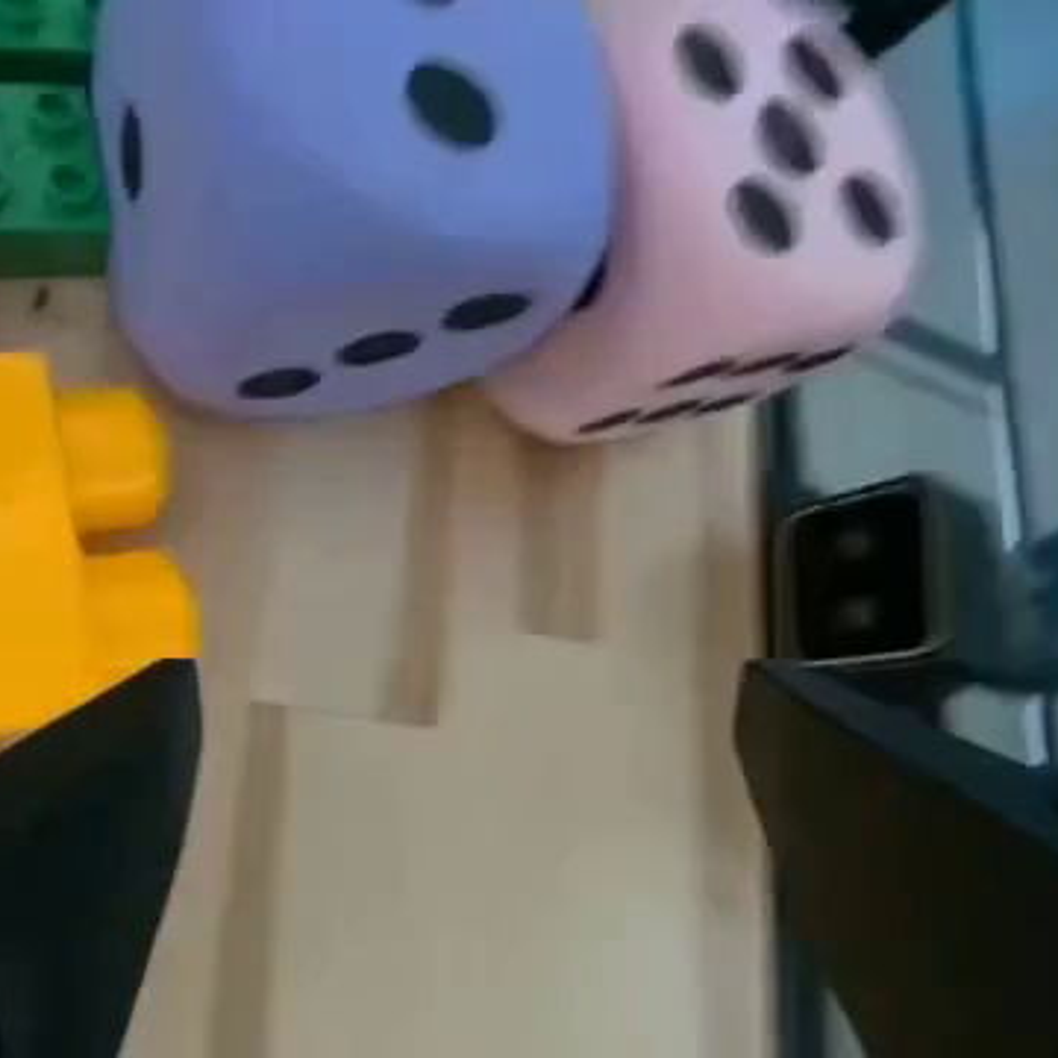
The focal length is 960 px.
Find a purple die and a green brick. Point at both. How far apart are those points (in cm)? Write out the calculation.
Purple die: pixel (362, 145), depth ≈ 14.9 cm
Green brick: pixel (10, 130), depth ≈ 18.5 cm
Offset across the image ≈ 7.3 cm
Depth offset = 18.5 − 14.9 = 3.6 cm
Total distance = √(offset across the image² + depth offset²) = √(7.3² + 3.6²) = 8.1 cm
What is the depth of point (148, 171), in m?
0.167
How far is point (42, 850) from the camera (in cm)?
6.7
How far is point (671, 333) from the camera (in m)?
0.186
